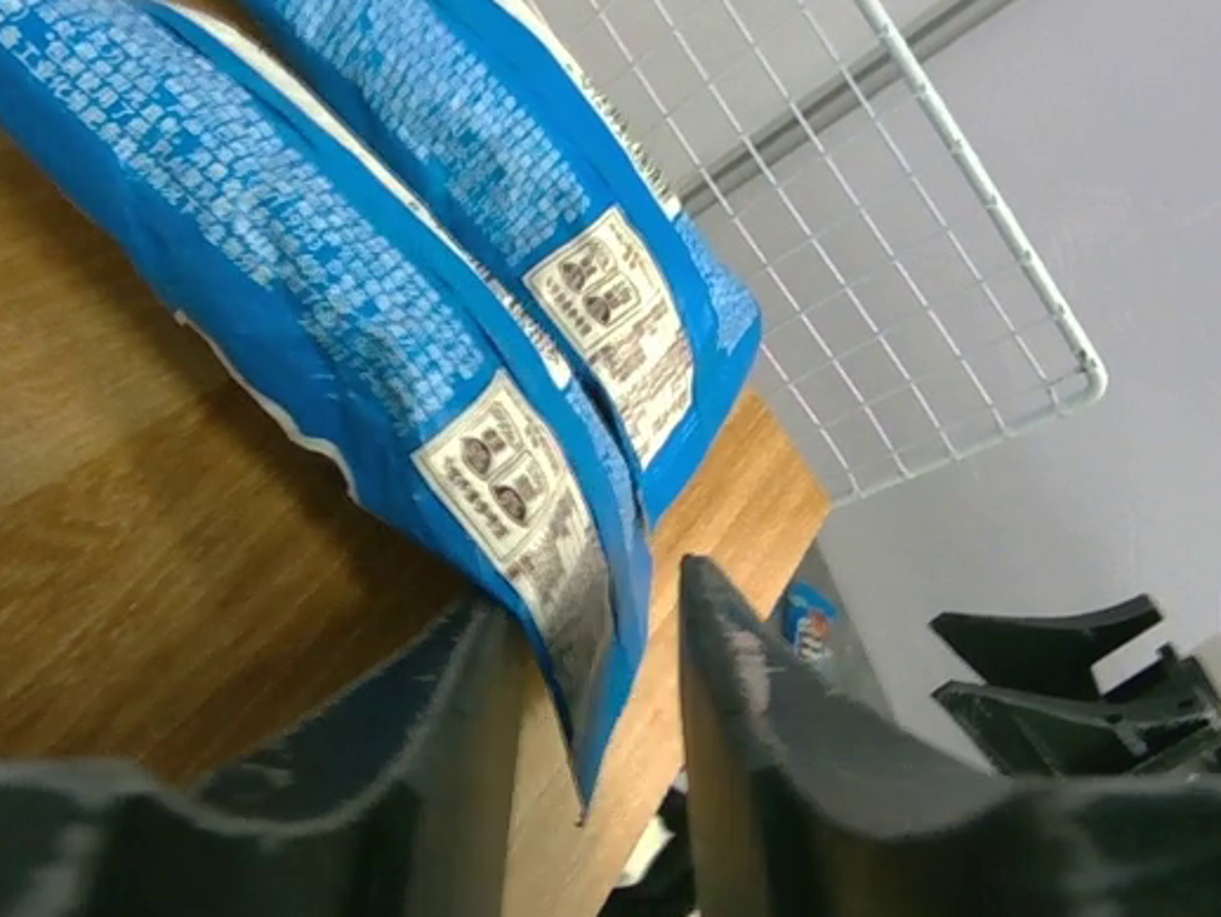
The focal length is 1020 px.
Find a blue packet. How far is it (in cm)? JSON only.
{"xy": [295, 258], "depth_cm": 11.9}
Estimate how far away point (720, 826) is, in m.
0.09
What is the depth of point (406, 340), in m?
0.12
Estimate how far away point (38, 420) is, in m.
0.12
